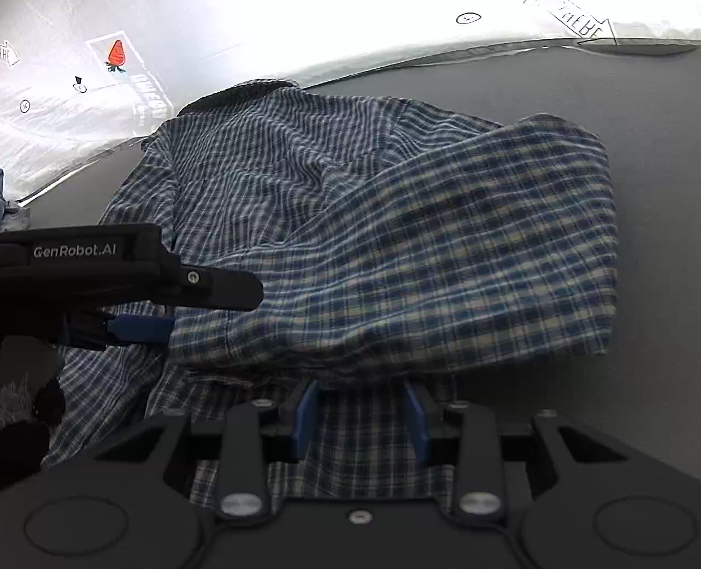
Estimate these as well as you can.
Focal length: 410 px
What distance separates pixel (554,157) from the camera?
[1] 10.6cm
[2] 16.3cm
2
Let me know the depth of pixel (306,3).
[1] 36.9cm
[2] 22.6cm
1
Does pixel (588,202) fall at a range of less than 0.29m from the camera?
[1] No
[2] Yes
2
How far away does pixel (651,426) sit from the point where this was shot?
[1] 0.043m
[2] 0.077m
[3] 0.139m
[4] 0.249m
3
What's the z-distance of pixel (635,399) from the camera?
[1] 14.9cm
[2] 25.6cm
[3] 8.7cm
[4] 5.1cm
1
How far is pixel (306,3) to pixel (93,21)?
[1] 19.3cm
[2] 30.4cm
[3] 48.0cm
2
